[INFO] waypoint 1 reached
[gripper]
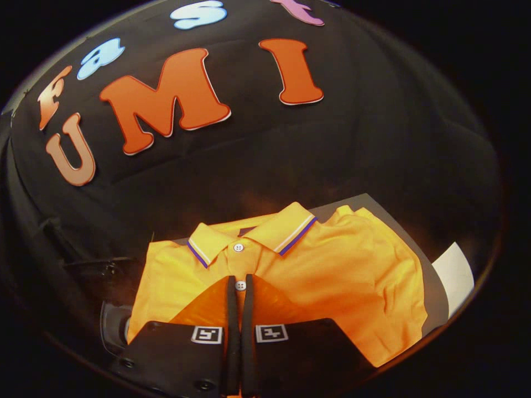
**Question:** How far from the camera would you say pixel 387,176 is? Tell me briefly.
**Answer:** Roughly 77.9 centimeters from the viewpoint.

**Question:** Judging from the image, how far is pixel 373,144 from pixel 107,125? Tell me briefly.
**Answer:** 108.8 centimeters or so.

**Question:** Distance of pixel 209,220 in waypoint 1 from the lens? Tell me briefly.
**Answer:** I'd say 70.5 centimeters.

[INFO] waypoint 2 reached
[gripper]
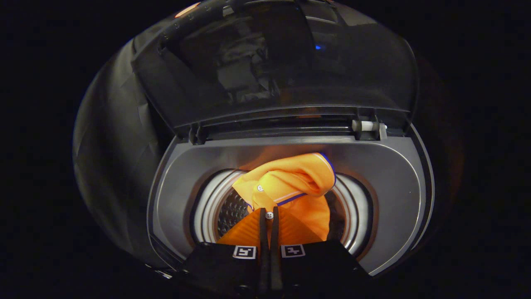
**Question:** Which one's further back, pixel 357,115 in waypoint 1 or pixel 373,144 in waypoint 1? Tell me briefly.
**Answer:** It would be pixel 373,144 in waypoint 1.

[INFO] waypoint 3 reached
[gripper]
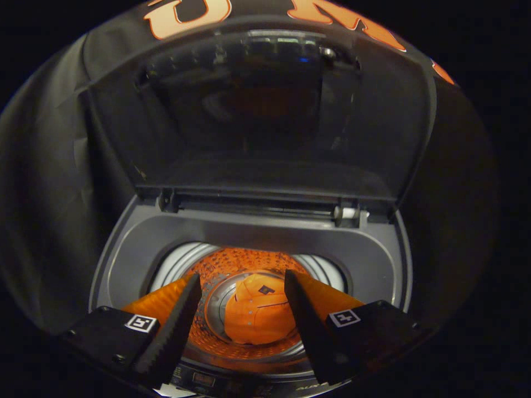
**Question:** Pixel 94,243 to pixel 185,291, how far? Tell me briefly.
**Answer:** Roughly 59.2 centimeters in a straight line.

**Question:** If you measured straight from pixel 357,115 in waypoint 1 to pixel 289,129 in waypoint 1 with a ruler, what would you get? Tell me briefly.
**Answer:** Close to 32.1 centimeters.

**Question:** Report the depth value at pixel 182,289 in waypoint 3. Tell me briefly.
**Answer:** 10.8 centimeters, roughly.

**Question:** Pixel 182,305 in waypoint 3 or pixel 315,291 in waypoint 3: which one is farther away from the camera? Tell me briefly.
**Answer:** Pixel 315,291 in waypoint 3 is further away.

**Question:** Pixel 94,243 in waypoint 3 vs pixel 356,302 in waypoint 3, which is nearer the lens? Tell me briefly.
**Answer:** It looks like pixel 356,302 in waypoint 3 is nearer.

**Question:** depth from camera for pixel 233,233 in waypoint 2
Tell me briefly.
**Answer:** I'd estimate 8.5 centimeters.

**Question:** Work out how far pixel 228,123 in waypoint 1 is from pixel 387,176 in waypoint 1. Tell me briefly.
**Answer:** Around 82.7 centimeters.

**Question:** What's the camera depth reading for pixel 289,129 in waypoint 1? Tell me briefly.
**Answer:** Roughly 56.8 centimeters.

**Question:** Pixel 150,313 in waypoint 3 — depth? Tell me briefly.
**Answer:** I'd say 6.6 centimeters.

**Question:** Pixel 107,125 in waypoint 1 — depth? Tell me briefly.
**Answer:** It's roughly 38.0 centimeters from the lens.

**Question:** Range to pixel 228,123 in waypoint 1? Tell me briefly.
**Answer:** Close to 51.4 centimeters.

